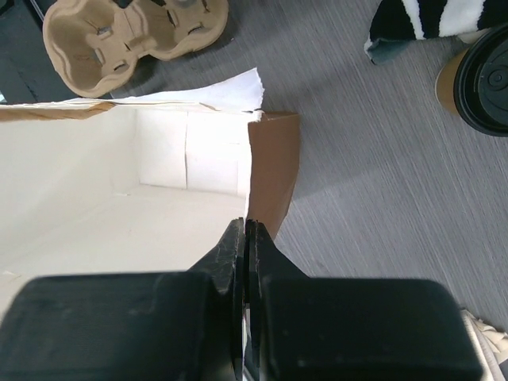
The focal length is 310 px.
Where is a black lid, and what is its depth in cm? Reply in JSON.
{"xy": [480, 87], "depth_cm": 23.5}
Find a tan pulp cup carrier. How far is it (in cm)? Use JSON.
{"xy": [96, 40], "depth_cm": 37.9}
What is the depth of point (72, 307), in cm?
3.3
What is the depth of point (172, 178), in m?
0.39
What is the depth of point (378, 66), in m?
0.34
